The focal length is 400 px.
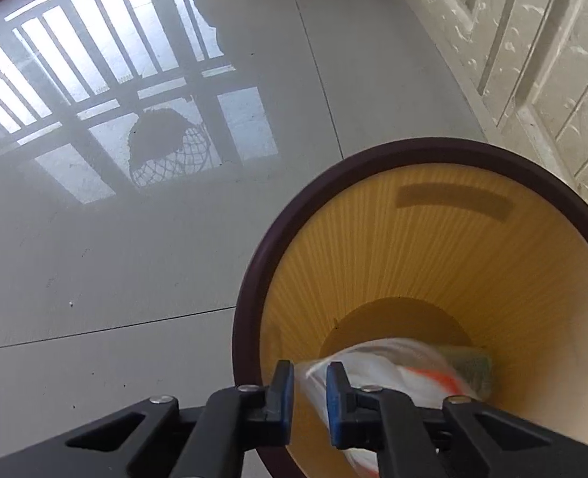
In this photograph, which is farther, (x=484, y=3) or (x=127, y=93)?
(x=127, y=93)

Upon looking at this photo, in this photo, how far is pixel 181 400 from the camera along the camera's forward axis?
454 millimetres

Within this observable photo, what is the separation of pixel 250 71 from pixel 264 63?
0.031 m

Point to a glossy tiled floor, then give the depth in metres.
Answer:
(40,235), 0.586 metres

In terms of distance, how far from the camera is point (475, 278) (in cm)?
35.6

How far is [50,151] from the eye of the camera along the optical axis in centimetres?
66.8

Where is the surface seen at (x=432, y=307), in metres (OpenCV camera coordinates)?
(0.163, 0.079, 0.448)

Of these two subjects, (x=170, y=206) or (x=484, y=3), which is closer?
(x=484, y=3)

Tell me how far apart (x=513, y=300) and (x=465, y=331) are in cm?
12.0

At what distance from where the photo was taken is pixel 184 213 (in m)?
0.564

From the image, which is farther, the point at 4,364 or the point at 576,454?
the point at 4,364

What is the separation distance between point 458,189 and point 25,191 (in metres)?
0.725

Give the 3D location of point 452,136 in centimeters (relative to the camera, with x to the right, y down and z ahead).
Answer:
(24.0, -16.1, 57.0)

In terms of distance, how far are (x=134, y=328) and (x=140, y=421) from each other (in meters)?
0.461

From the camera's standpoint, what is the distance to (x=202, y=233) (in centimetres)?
54.7

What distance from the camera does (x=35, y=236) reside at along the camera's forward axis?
0.588 metres

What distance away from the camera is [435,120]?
1.921 ft

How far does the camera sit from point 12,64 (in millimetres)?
863

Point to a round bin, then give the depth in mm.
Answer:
(251, 293), 217 mm
